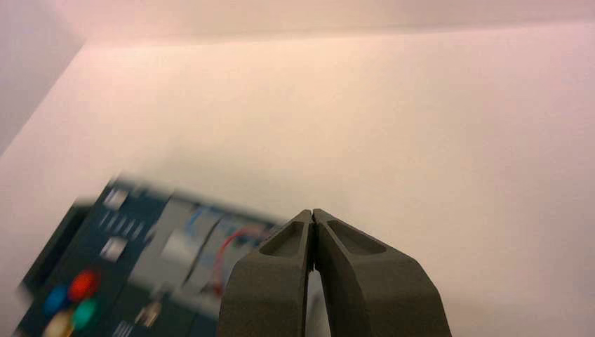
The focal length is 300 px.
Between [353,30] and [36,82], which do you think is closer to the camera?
[353,30]

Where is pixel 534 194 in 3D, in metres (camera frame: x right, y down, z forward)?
(0.283, 0.033, 0.352)

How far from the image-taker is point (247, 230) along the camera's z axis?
32.9 cm

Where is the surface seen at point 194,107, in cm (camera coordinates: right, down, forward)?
(-19.0, -11.0, 55.9)

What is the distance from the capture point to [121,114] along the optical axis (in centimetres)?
60.4

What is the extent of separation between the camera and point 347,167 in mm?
428

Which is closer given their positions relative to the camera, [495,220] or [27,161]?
[495,220]

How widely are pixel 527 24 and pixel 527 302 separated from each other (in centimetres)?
41.4

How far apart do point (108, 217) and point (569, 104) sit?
0.619 meters

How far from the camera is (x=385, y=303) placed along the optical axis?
0.069m

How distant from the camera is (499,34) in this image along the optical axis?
0.467 m

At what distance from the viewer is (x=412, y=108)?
1.460 feet

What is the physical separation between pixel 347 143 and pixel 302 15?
0.887 ft

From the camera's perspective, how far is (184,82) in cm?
60.0

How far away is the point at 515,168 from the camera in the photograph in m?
0.369

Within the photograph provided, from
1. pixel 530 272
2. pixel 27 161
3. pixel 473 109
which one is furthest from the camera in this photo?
pixel 27 161

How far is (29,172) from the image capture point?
594 millimetres

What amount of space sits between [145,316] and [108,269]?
0.081 m

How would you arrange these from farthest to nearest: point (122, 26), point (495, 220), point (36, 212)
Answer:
point (122, 26) → point (36, 212) → point (495, 220)

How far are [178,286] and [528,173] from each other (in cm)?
43.1

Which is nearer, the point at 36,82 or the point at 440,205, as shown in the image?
the point at 440,205

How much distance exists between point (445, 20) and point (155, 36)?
1.974 feet

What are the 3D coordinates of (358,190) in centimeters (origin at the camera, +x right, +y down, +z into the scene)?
(8.6, 3.3, 40.8)
